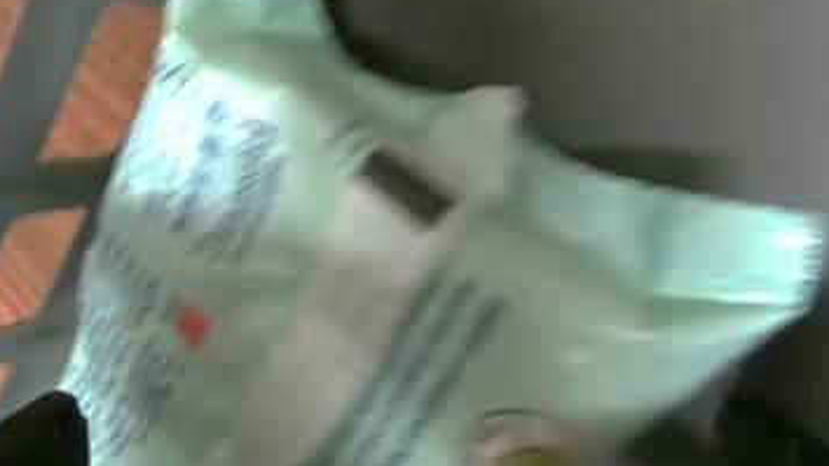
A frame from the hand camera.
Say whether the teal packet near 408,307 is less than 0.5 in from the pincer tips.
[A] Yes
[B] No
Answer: [B]
